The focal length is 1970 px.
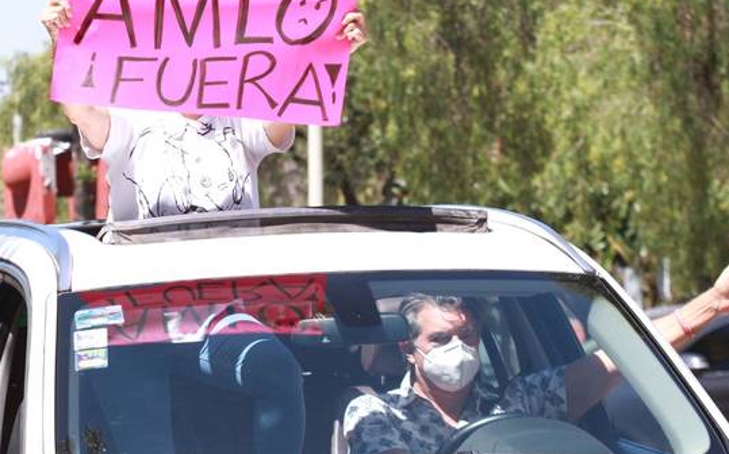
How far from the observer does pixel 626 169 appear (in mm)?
20229

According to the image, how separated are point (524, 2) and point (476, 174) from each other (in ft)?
6.99

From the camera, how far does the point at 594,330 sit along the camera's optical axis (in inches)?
192

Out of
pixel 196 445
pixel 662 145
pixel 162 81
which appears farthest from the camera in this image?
pixel 662 145

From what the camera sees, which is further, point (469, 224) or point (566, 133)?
point (566, 133)

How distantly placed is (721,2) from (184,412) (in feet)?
52.8

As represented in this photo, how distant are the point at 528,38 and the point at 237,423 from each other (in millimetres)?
18940

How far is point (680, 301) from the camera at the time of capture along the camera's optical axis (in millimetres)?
22996

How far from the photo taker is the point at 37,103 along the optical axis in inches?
1651

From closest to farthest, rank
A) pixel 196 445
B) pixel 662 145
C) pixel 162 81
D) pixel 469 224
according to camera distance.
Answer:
pixel 196 445 < pixel 469 224 < pixel 162 81 < pixel 662 145

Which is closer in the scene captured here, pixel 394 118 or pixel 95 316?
pixel 95 316

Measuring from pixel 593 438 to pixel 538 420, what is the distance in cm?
13

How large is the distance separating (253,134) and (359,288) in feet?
5.77

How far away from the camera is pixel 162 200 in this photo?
229 inches

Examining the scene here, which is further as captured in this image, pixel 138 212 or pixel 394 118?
pixel 394 118

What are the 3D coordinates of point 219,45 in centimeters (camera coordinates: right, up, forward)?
(-44, 56, 604)

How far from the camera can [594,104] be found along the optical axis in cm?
2008

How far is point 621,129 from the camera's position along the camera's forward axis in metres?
19.9

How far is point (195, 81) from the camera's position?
5.94 metres

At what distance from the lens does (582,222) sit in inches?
920

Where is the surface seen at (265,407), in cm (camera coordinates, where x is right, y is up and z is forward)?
(-22, -40, 431)

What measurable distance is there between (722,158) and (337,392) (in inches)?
656

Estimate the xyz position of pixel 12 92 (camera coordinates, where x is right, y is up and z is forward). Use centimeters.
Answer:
(-772, 296, 4306)
